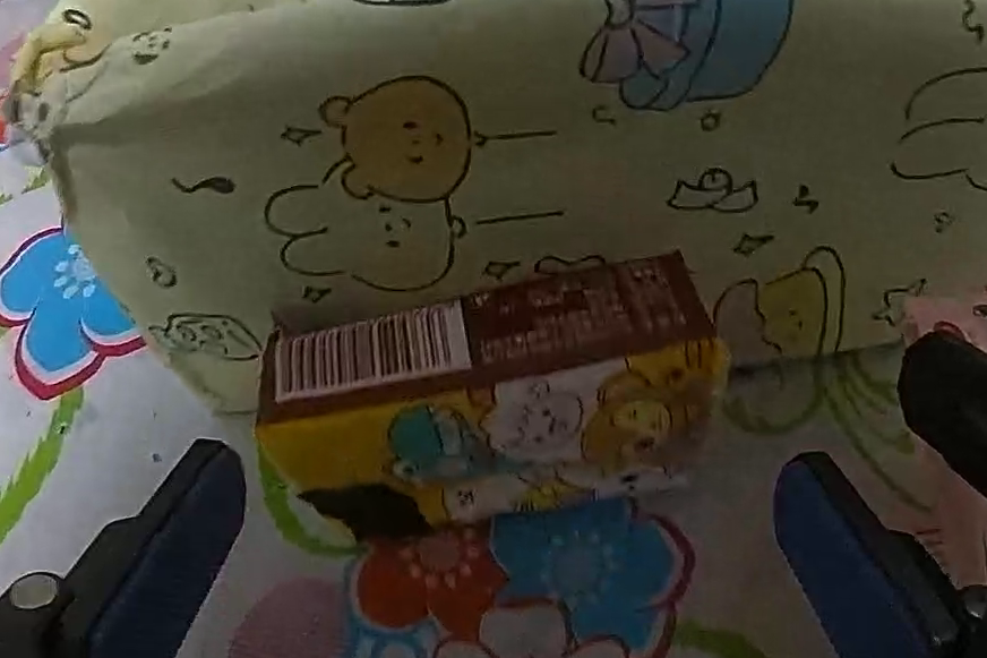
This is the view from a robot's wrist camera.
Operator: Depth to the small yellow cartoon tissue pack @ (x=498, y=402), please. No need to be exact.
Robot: Roughly 4 in.
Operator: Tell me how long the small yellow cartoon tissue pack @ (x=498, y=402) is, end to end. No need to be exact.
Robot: I'd say 3 in.
